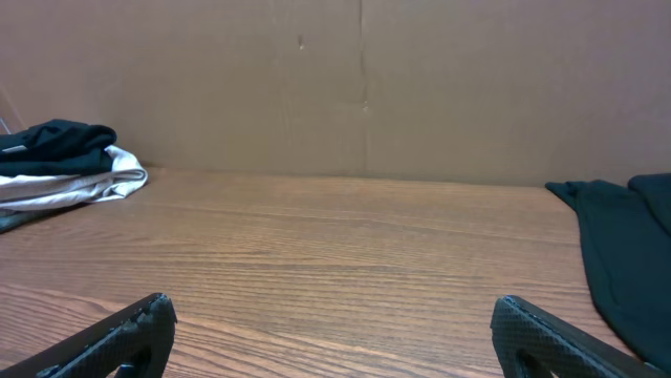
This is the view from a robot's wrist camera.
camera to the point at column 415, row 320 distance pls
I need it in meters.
0.331m
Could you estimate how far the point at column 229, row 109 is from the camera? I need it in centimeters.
64.4cm
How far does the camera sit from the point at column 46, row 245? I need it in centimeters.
48.8cm
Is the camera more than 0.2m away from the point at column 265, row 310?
yes
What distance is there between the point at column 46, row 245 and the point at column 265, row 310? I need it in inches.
14.7in
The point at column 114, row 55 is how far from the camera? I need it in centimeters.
64.0cm
